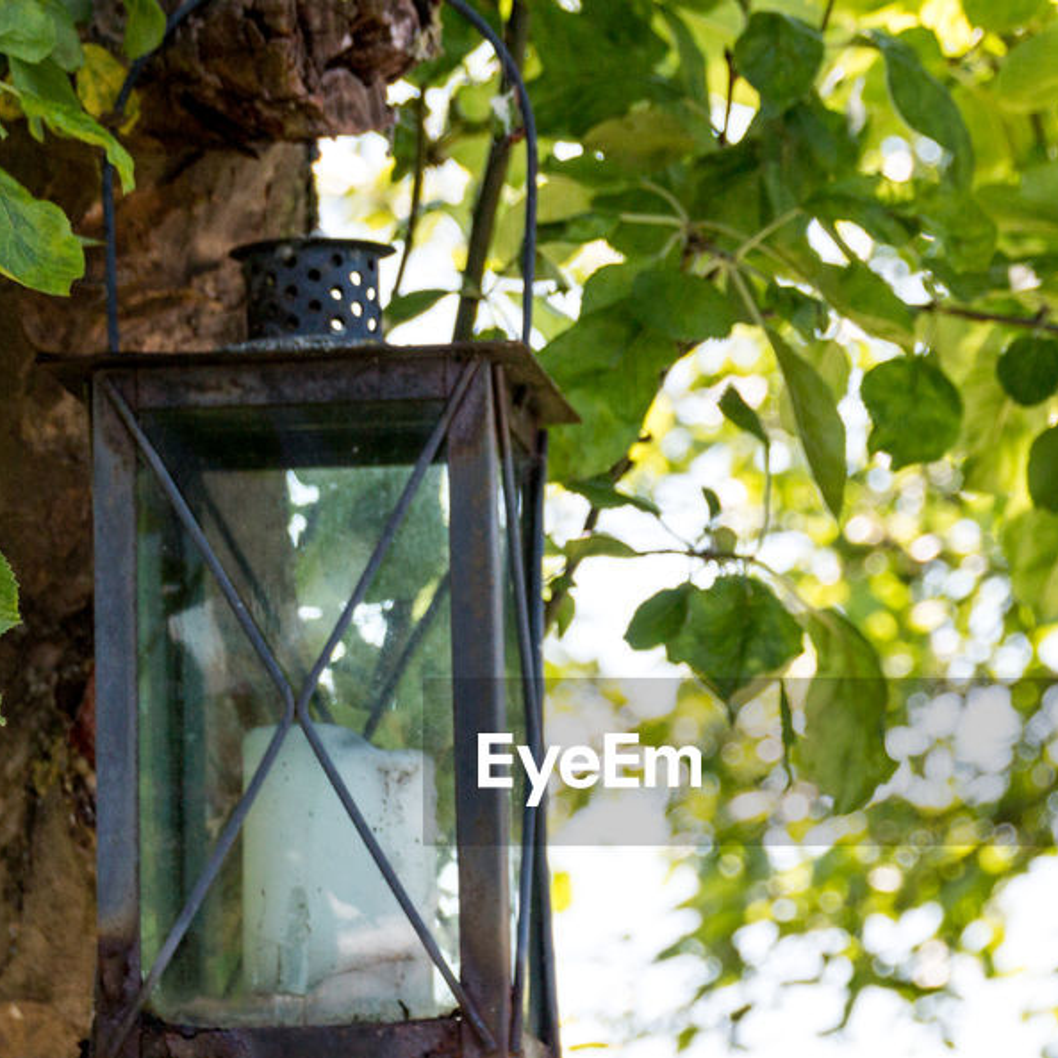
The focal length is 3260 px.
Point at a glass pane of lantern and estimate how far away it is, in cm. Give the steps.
Pixel: (236, 710)
Edge pixels: (291, 409), (300, 1023)
Size in pixels = sqrt((300 - 291)**2 + (1023 - 409)**2) = 614 px
True size ~ 21.7 cm
Distance from the camera = focal length * true size / size in pixels = 3260 * 21.7 / 614 = 115.2 cm
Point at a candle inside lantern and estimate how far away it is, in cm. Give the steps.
Pixel: (338, 878)
Edge pixels: (322, 725), (352, 1017)
Size in pixels = sqrt((352 - 322)**2 + (1017 - 725)**2) = 294 px
True size ~ 10.3 cm
Distance from the camera = focal length * true size / size in pixels = 3260 * 10.3 / 294 = 114.2 cm
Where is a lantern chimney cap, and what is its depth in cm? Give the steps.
Pixel: (314, 291)
Edge pixels: (243, 291), (382, 291)
Size in pixels = 382 - 243 = 139 px
True size ~ 5.1 cm
Distance from the camera = focal length * true size / size in pixels = 3260 * 5.1 / 139 = 119.6 cm
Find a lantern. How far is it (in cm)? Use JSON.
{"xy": [316, 700], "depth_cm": 116.2}
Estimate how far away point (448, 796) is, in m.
1.151
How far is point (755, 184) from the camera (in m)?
1.348
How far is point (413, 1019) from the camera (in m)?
1.127
